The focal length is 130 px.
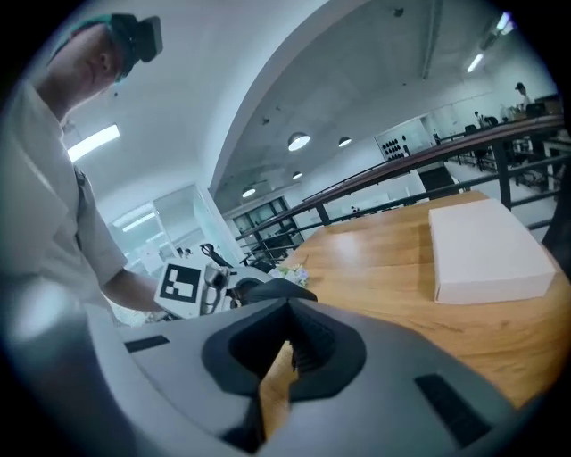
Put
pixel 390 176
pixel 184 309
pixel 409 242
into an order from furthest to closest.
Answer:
pixel 390 176 > pixel 409 242 > pixel 184 309

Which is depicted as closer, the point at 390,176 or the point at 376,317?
the point at 376,317

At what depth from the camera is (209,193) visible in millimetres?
2416

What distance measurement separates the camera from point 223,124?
130.9 cm

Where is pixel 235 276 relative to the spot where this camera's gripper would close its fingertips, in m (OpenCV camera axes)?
(-0.083, 0.023, 0.110)

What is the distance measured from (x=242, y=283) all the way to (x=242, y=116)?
1.714m

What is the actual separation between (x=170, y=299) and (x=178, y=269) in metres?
0.045

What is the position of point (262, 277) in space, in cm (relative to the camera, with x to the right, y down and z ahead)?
(-4.4, 7.9, 22.7)

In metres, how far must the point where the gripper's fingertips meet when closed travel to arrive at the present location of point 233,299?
0.128

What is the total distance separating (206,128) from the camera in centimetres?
155.1

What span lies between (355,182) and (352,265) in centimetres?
62.0

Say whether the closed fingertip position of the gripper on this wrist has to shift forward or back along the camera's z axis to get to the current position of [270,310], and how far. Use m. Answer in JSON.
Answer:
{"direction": "back", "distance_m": 0.022}

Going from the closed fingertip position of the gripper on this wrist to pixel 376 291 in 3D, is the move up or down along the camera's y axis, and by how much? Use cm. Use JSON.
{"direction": "down", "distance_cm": 9.2}

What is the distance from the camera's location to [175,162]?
1.969 metres

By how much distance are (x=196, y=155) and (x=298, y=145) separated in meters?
2.155

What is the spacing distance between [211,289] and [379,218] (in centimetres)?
76.4

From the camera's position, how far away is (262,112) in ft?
7.784

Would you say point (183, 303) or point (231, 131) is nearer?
point (183, 303)

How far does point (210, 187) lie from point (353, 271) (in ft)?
9.659

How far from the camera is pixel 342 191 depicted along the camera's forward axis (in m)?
0.889

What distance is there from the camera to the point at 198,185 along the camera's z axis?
2304mm

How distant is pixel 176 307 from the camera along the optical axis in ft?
0.428

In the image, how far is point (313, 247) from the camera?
0.739 m

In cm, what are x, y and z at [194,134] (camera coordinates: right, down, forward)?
(-154.1, -160.6, 166.3)

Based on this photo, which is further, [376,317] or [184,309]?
[376,317]

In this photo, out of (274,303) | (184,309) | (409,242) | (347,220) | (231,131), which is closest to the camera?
(274,303)

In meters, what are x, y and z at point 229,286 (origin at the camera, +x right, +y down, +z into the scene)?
(-0.095, 0.090, 0.202)
